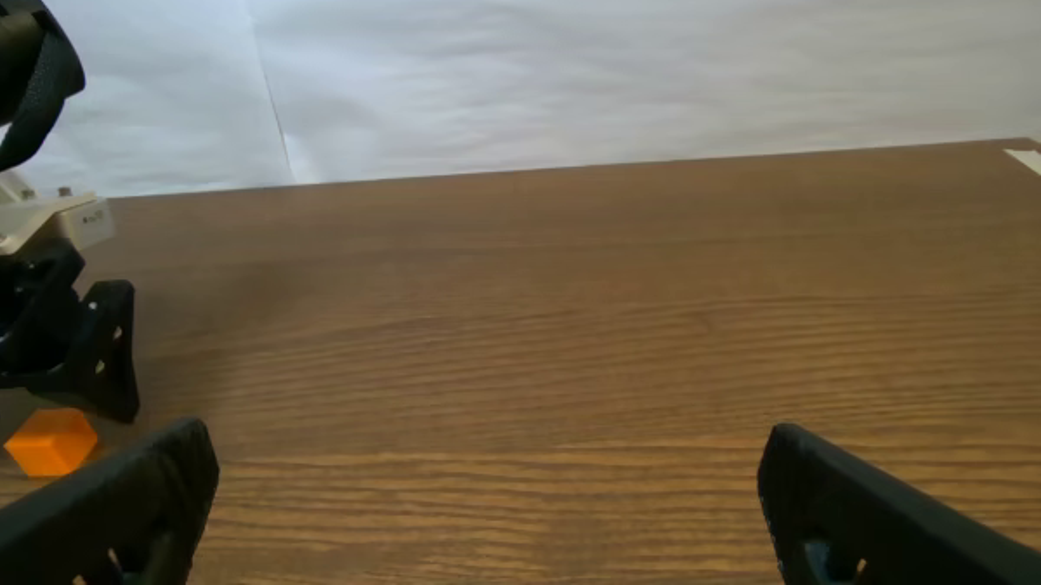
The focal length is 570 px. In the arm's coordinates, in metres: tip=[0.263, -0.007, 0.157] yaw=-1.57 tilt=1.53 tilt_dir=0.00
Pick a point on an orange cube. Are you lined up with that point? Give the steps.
Orange cube: pixel (52, 443)
Going straight down, the gripper lands: below the picture
Gap right in the picture: about -0.249 m
Gap up in the picture: about 0.143 m
Picture right, in the arm's axes = (cos(yaw), sin(yaw)) = (cos(-1.57), sin(-1.57)) = (0.001, -1.000)
Picture up, in the arm's axes = (-sin(yaw), cos(yaw)) = (1.000, 0.001)
Move = gap right * picture right + gap up * picture up = -0.249 * (0.001, -1.000) + 0.143 * (1.000, 0.001) = (0.143, 0.249) m
New position = tip + move = (0.263, -0.007) + (0.143, 0.249) = (0.406, 0.242) m
Length of the move = sqrt(0.143^2 + 0.249^2) = 0.287 m
Lined up (within 0.02 m)? 0.287 >= 0.02, so no
